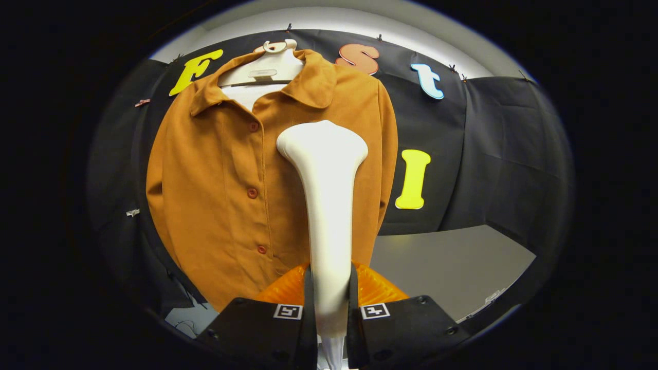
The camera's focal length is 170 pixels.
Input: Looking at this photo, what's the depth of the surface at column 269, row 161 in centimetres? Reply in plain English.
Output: Roughly 19.8 cm.
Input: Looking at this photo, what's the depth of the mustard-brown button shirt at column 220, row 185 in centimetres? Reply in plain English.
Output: Roughly 19.3 cm.
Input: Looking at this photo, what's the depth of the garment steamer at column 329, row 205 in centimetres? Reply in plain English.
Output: Roughly 11.8 cm.
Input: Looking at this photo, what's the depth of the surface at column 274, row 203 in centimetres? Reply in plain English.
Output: Roughly 20.5 cm.
